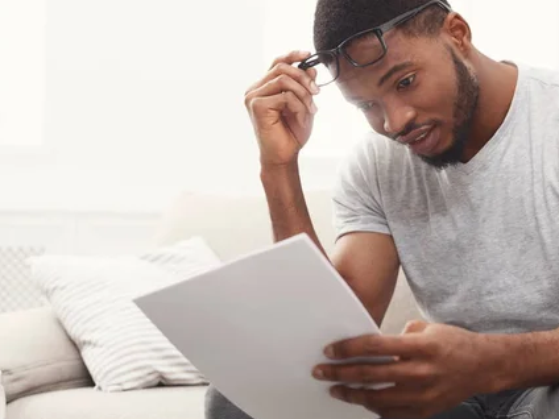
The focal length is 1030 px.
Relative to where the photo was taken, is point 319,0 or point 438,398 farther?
point 319,0

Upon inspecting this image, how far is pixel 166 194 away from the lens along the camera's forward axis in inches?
127

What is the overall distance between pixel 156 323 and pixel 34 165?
2.02 m

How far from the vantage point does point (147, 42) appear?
10.6 ft

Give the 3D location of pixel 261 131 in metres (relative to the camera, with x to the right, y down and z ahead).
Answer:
(-0.03, -0.13, 1.71)

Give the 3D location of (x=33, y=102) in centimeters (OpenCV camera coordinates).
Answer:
(-75, -33, 314)

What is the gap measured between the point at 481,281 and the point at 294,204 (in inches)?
13.9

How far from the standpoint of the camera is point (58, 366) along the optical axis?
2122 mm

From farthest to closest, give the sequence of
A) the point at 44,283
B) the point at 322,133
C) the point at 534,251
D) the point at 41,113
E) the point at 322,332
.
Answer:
1. the point at 322,133
2. the point at 41,113
3. the point at 44,283
4. the point at 534,251
5. the point at 322,332

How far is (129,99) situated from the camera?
10.5 ft

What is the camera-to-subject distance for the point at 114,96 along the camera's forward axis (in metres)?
3.18

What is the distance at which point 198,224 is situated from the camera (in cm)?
242

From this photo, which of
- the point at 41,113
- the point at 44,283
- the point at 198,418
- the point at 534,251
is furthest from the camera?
the point at 41,113

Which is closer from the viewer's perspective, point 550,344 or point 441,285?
point 550,344

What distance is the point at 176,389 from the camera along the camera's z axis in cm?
203

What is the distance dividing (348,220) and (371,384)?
1.92 feet

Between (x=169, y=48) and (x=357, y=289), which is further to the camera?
(x=169, y=48)

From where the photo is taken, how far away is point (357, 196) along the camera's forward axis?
1.72 metres

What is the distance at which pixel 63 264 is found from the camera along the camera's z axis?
2272 mm

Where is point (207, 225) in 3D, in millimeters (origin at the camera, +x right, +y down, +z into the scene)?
(-168, 39, 2401)

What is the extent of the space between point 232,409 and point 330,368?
1.00ft

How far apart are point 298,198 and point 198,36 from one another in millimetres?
1702

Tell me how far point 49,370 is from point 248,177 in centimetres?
138
